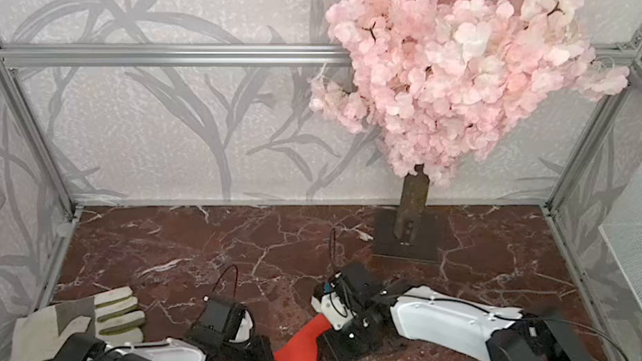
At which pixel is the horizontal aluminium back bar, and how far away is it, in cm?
(17, 56), 95.4 cm
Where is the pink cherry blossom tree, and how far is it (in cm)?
(453, 51), 61.0 cm
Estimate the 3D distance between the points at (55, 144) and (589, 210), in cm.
121.0
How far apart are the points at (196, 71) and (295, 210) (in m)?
0.390
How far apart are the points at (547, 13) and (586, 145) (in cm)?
54.5
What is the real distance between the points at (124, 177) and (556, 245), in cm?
101.7
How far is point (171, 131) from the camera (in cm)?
111.8
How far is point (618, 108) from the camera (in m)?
1.034
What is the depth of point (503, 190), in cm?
126.7
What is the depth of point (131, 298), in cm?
105.1
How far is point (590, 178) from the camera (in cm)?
115.8
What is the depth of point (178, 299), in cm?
106.4
